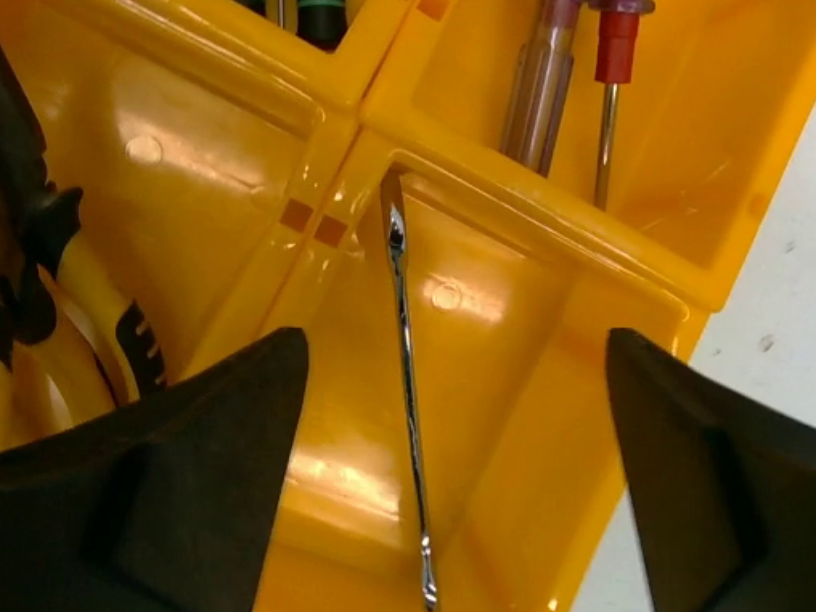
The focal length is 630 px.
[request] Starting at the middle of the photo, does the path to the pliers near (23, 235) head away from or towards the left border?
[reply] Towards
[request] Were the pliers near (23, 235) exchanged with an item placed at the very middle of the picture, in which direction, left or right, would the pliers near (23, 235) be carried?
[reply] Right
